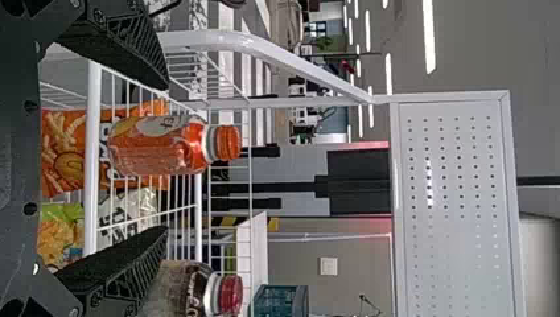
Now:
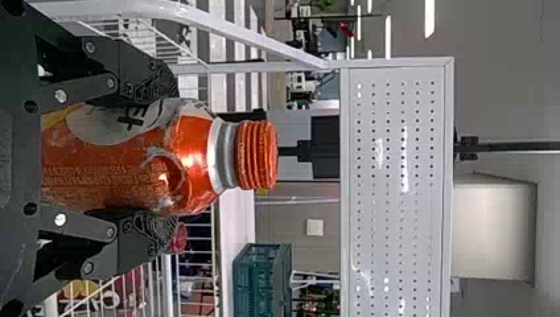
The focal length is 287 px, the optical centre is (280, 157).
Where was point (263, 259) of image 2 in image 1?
[279, 303]
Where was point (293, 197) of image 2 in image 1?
[306, 234]
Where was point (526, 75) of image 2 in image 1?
[535, 109]
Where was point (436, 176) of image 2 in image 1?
[500, 217]
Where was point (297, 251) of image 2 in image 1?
[312, 293]
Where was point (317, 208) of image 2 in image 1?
[332, 245]
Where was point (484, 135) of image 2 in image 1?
hidden
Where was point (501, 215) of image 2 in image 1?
[525, 253]
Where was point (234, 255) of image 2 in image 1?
[249, 298]
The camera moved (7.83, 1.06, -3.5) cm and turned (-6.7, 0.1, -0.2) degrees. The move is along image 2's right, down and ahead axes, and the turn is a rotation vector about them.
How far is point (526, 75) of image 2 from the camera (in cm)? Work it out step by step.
Same point in image 1: (535, 109)
Lens distortion: small
Corrected for the turn = (535, 109) rotated by (6.7, -0.1, 0.2) degrees = (541, 75)
Shift in x = 541 - 526 = 15 px
Pixels from centre = 541 - 280 = 261 px
Depth = (focal length * move right - pixels from centre * move ahead) / shift = (287 * 7.83 - 261 * (-3.5)) / 15 = (2247.21 - (-913.5)) / 15 = 3160.71 / 15 = 210.7 cm
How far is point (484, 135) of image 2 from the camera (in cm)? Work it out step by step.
Same point in image 1: hidden, so can't triangulate
Depth ~ 247.7 cm
